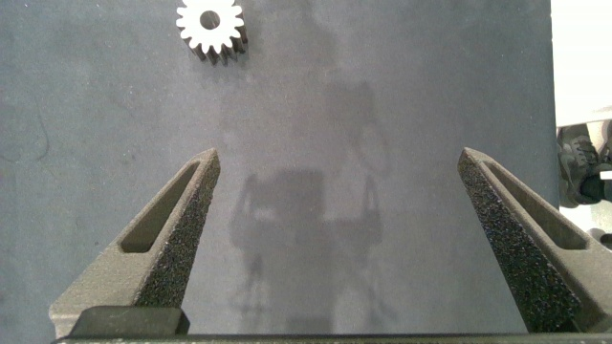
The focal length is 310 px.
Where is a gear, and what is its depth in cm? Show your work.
Position in the image: (211, 23)
Endpoints: (181, 32), (245, 32)
Apparent size = 245 - 181 = 64 px
Real size ≈ 4.8 cm
Distance = focal length · real size / apparent size = 310 · 4.8 / 64 = 23.2 cm
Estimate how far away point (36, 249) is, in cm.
25.1
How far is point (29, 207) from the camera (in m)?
0.250
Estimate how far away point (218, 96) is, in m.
0.265
